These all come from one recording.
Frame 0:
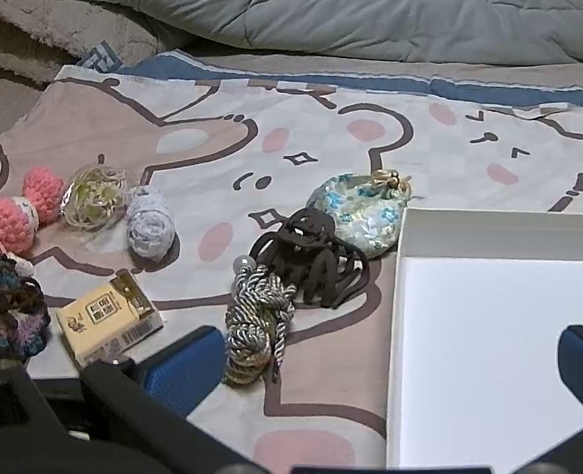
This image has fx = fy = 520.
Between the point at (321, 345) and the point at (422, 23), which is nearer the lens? The point at (321, 345)
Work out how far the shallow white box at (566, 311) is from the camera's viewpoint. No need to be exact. 37 centimeters
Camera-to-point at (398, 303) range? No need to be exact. 35 centimeters
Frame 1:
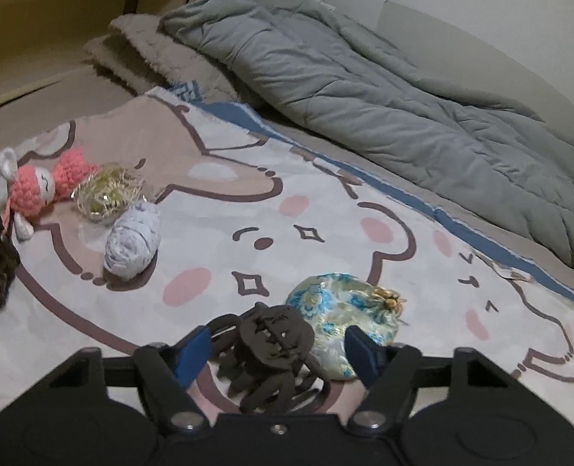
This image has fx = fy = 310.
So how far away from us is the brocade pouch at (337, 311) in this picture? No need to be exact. 23 centimeters
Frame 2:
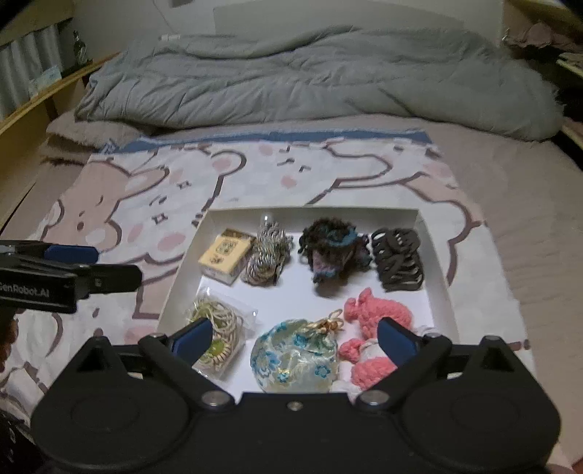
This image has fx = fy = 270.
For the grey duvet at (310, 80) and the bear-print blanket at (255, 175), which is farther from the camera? The grey duvet
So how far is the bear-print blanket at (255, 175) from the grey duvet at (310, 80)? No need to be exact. 43 centimeters
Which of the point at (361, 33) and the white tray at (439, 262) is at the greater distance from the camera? The point at (361, 33)
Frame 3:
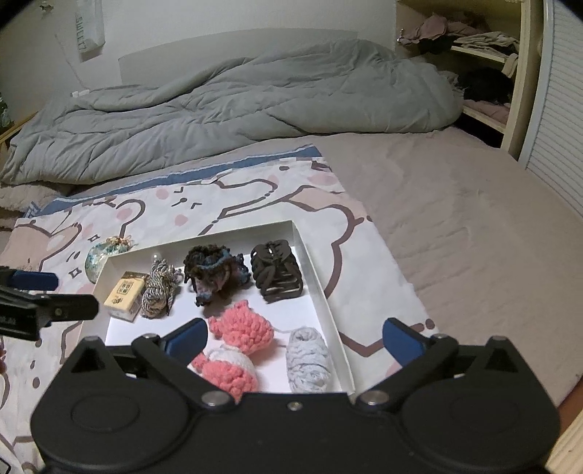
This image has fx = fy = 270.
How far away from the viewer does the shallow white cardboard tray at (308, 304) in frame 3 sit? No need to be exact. 35 centimeters
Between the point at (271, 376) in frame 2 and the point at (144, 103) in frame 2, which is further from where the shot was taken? The point at (144, 103) in frame 2
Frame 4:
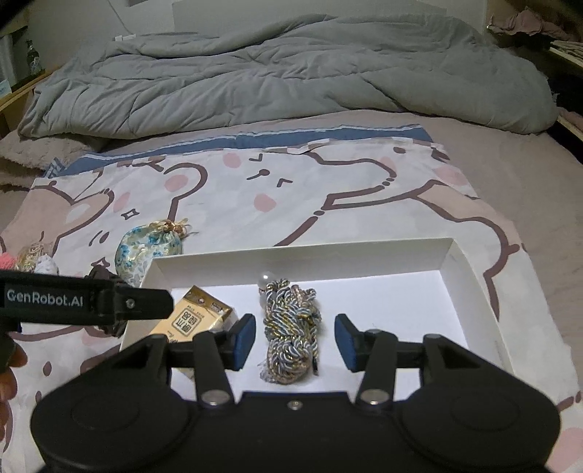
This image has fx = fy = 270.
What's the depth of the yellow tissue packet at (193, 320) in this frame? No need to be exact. 23 centimeters
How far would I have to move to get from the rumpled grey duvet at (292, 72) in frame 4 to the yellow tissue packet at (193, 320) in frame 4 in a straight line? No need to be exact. 63 centimeters
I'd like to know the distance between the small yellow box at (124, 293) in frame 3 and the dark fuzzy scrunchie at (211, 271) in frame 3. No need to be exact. 15 centimeters
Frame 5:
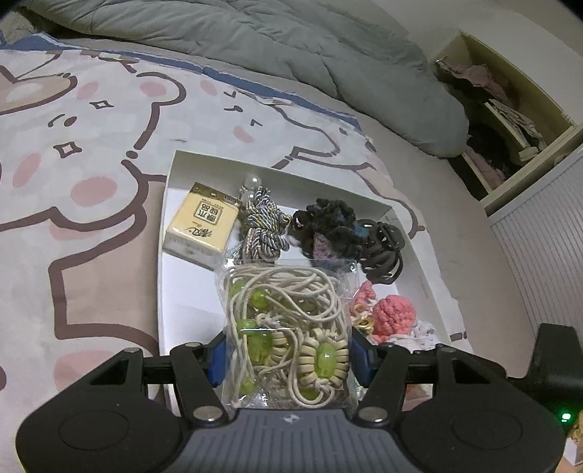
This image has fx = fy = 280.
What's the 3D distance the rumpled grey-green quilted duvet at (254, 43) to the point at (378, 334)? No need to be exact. 70 centimeters
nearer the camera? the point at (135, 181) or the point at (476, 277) The point at (135, 181)
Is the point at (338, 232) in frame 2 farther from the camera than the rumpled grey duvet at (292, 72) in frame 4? Nope
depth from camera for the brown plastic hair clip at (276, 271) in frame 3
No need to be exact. 35 centimeters
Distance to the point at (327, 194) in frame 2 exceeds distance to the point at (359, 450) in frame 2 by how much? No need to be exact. 43 centimeters
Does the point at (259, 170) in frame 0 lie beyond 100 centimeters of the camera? Nope
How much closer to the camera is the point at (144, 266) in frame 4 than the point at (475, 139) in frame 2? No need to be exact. 35 centimeters
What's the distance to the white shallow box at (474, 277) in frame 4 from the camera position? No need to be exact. 22 centimeters
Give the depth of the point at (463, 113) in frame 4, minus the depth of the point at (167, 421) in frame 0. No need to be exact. 52 centimeters
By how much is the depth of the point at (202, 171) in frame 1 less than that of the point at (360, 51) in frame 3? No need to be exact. 53 centimeters
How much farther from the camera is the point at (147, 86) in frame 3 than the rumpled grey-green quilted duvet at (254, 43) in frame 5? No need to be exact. 37 centimeters
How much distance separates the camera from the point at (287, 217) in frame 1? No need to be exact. 36 centimeters
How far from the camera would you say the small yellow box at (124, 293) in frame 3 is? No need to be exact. 34 centimeters
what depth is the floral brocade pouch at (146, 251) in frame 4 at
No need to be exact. 29 centimeters
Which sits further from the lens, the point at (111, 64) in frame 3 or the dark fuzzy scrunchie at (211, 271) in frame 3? The point at (111, 64) in frame 3
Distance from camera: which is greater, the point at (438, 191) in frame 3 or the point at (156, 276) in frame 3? The point at (438, 191) in frame 3
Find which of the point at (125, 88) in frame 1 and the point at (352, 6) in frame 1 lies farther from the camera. The point at (352, 6) in frame 1
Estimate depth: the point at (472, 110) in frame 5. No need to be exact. 113 centimeters
